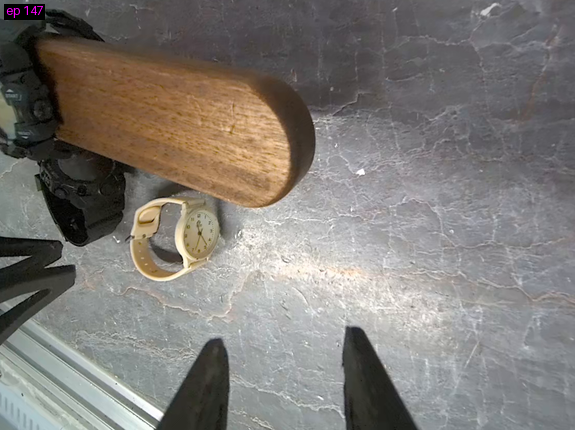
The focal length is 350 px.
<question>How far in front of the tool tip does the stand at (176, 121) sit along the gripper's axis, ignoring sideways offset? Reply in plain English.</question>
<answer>Along where the gripper points, the separation between its tips and the stand at (176, 121) is 7.3 centimetres.</answer>
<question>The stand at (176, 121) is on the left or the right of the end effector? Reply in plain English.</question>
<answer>Relative to my fingers, the stand at (176, 121) is on my left.</answer>
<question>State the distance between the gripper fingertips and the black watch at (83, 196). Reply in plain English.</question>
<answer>Measured at the fingertips, my distance to the black watch at (83, 196) is 19.8 centimetres.</answer>
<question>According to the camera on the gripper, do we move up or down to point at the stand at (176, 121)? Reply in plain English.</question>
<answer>Going by the hand-eye camera, the hand must shift toward the stand at (176, 121) up.</answer>
